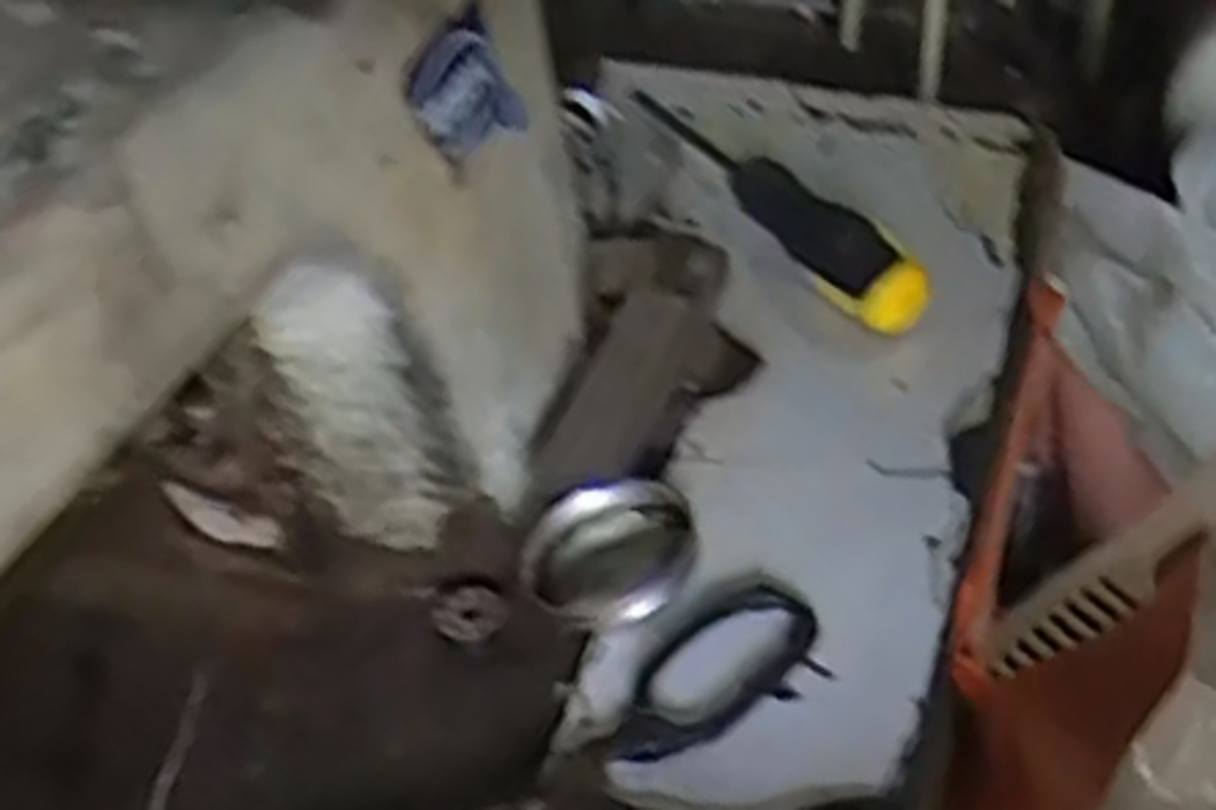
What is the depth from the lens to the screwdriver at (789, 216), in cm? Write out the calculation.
Edges: (637, 89), (899, 336)
Real size parallel to the image plane ≈ 14.4 cm
Size in the image = √((899 − 637)² + (336 − 89)²) = 360 px
Focal length ≈ 1530 px
Depth = focal length × real size ÷ size in the image = 1530 × 14.4 ÷ 360 = 61.2 cm
